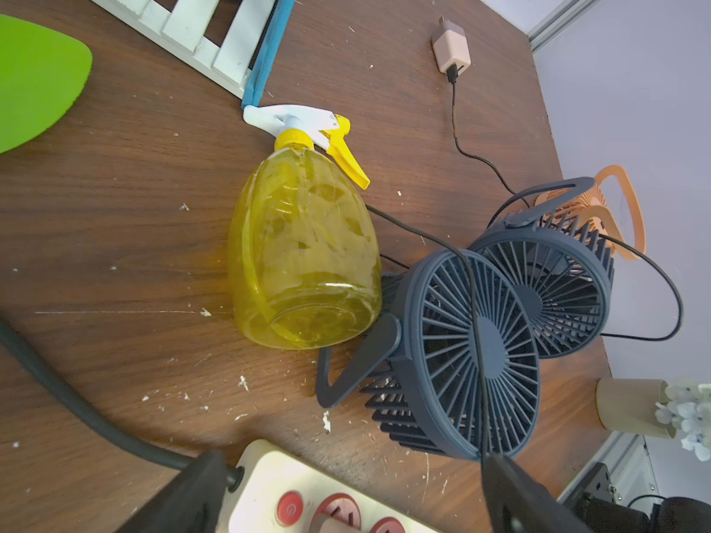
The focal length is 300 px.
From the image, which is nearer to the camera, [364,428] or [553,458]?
[364,428]

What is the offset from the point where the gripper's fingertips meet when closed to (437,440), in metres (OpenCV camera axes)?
(0.046, 0.034, 0.069)

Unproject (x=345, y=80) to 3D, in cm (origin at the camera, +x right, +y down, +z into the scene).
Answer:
(-1.1, -17.5, 31.5)

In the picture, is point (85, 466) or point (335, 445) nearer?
point (85, 466)

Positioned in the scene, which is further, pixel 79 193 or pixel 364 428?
pixel 364 428

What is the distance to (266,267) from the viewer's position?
0.487 ft

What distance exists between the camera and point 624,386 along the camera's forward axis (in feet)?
1.475

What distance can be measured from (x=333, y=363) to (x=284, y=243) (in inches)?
4.61

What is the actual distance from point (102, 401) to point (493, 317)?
23.6 cm

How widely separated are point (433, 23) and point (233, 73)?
35.4 centimetres

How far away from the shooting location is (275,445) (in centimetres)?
18.2

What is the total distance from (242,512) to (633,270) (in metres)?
0.676

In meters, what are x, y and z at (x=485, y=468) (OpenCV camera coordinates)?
(0.039, 0.057, 0.087)

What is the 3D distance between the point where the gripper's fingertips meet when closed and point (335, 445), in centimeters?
14.4

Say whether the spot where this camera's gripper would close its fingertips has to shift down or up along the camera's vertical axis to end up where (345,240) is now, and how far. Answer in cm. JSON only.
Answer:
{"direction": "up", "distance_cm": 6.9}

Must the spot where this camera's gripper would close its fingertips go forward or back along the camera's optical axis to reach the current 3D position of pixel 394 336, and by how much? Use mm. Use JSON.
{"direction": "forward", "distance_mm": 70}

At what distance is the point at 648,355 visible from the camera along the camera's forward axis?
0.508m

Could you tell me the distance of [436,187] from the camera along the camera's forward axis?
35.9 cm

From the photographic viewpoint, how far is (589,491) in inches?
15.19

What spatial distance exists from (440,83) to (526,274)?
0.940 feet

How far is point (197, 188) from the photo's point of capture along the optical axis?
20.7 centimetres

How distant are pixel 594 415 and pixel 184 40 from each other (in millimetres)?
652

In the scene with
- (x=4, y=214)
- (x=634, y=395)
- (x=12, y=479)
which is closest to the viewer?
(x=12, y=479)

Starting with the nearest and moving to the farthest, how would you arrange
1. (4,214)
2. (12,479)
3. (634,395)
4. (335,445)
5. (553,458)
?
(12,479), (4,214), (335,445), (553,458), (634,395)

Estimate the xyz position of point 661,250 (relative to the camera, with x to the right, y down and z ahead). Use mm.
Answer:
(508, -24, 507)

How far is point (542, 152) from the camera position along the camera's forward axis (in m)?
0.584

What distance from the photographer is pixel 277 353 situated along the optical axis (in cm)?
21.0
